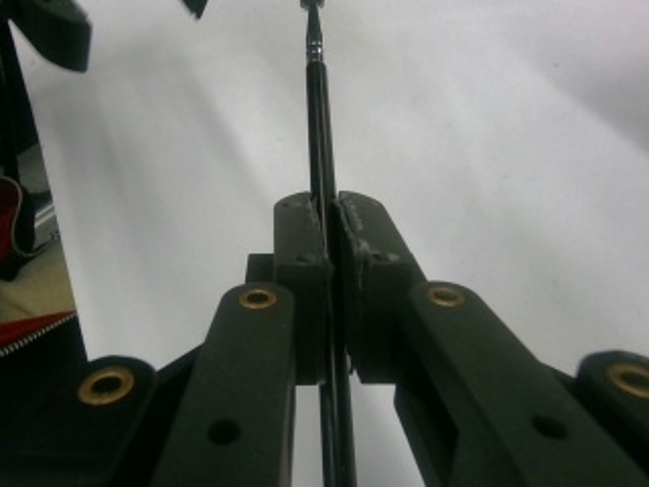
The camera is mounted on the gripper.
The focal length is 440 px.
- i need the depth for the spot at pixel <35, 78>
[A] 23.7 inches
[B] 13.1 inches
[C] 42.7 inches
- B
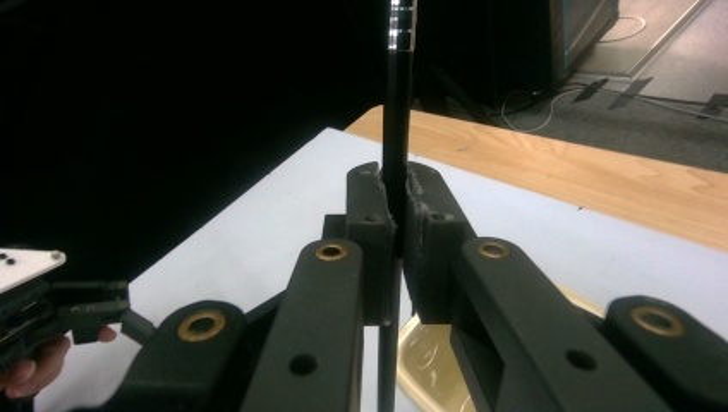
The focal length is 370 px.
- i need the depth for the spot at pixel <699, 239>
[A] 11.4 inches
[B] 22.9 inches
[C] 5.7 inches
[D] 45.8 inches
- A
